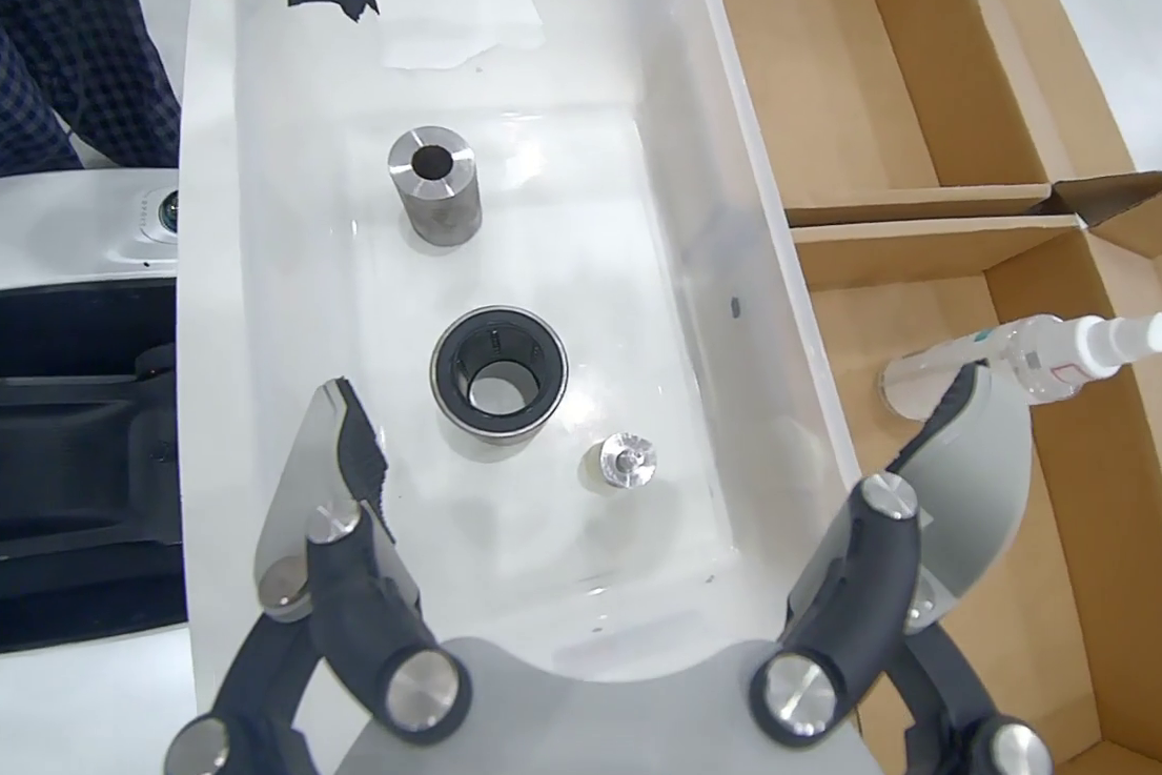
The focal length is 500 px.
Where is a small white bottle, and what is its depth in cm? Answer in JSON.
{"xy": [1051, 353], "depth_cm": 20.0}
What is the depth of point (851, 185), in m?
0.327
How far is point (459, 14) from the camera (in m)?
0.223
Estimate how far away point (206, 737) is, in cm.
6.2
